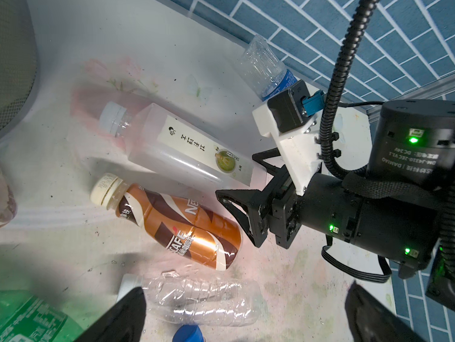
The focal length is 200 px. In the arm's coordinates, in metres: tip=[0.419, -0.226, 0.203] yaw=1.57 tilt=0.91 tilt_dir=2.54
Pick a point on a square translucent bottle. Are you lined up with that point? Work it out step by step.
Square translucent bottle: pixel (182, 147)
Spot straight below the gripper: (147, 255)
Offset right in the picture: about 0.010 m
Offset up in the picture: about 0.109 m
Picture right, in the arm's axes = (cos(yaw), sin(yaw)) = (cos(1.57), sin(1.57)) = (0.001, 1.000)
Picture up, in the arm's axes = (-sin(yaw), cos(yaw)) = (-1.000, 0.001)
Move = offset right * picture right + offset up * picture up = 0.010 * (0.001, 1.000) + 0.109 * (-1.000, 0.001) = (-0.109, 0.010) m
Goal = tip + move = (0.419, -0.226) + (-0.109, 0.010) = (0.310, -0.216) m
Distance to move = sqrt((-0.109)^2 + 0.010^2) = 0.109 m
Lined up (within 0.02 m)? 0.109 >= 0.02, so no
